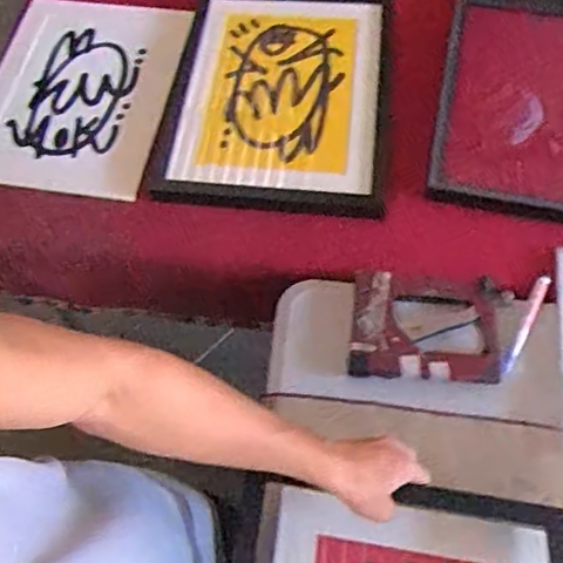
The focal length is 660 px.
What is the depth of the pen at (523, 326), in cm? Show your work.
Edge pixels: (545, 275), (504, 376)
Real span across the view ≈ 12.5 cm
Apparent span = √((545 - 504)² + (376 - 275)²) = 109 px
Distance from the camera = focal length × real span / apparent span = 660 × 12.5 / 109 = 75.7 cm
